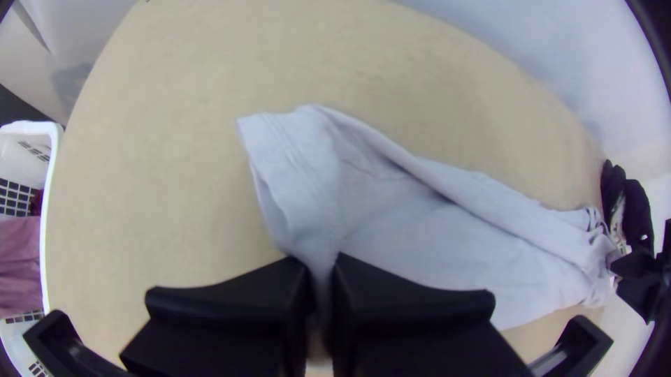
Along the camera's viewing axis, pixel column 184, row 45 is 17.6 cm out.
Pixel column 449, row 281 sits 14.9 cm from the camera.
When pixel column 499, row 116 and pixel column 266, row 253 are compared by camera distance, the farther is pixel column 499, row 116.
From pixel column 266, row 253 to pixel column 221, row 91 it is 13.2 cm.
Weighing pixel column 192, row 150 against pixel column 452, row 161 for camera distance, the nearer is pixel column 192, row 150.
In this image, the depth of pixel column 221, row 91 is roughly 17.3 cm.
